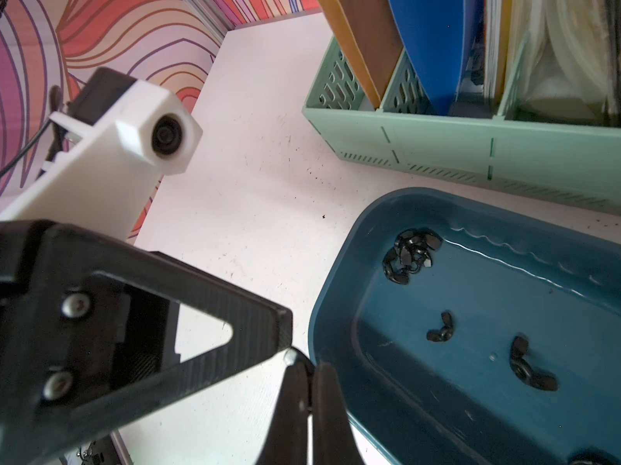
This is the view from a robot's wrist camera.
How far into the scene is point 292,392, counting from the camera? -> 7.7cm
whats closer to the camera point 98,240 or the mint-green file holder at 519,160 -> Point 98,240
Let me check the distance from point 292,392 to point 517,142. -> 19.3cm
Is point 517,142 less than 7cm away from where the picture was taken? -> No
